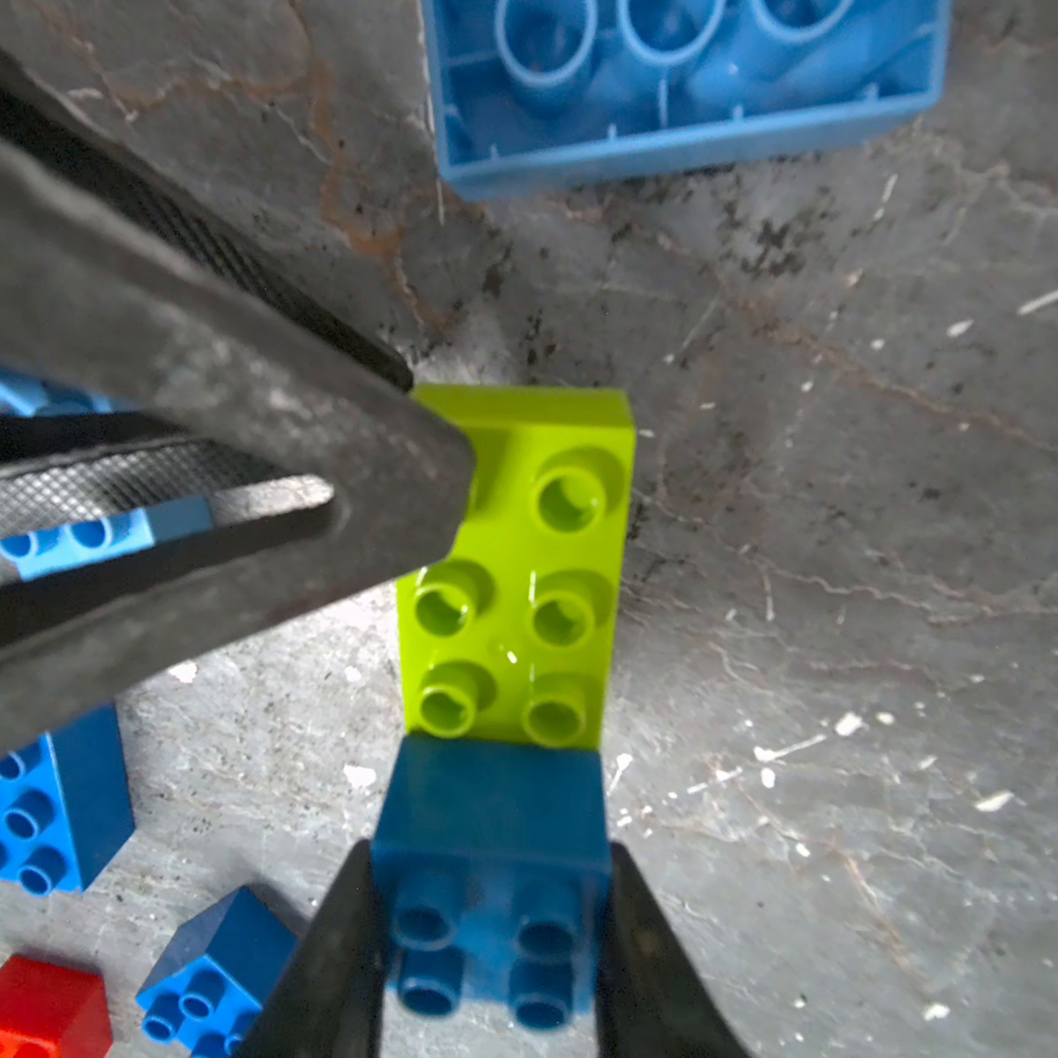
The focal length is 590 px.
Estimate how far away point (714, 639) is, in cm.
12.6
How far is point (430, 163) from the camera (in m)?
0.104
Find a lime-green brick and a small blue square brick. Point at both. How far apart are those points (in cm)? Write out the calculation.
Lime-green brick: pixel (509, 614), depth ≈ 8.7 cm
Small blue square brick: pixel (491, 857), depth ≈ 7.8 cm
Gap in the image plane ≈ 2.9 cm
Depth gap = 8.7 - 7.8 = 0.9 cm
Total distance = √(gap in the image plane² + depth gap²) = √(2.9² + 0.9²) = 3.0 cm
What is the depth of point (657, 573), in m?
0.123
